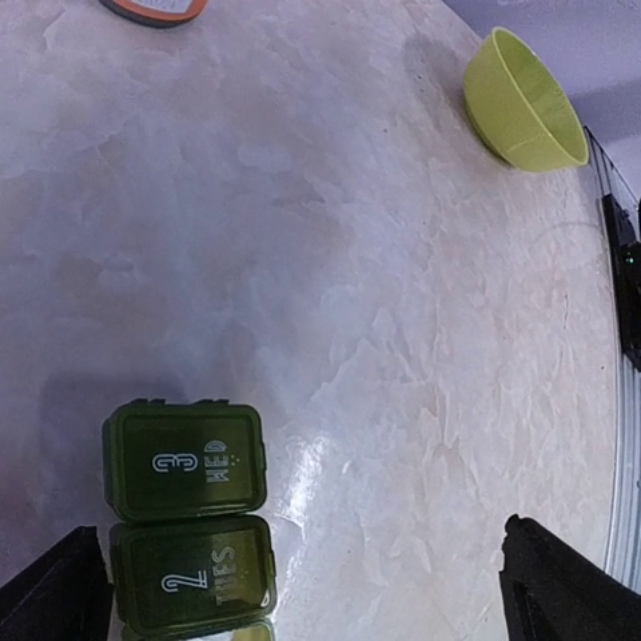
Calculate the gripper-frame translation, excluding approach, that aligns the gripper with the lime green bowl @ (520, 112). Measure in cm.

Right 13.5 cm, then up 9.3 cm.

Are the gripper and the green pill organiser @ (179, 461) aligned to within 4.6 cm? Yes or no?

Yes.

Moving forward 32 cm along where it's aimed, does the hand stay short of the lime green bowl? Yes or no?

No.

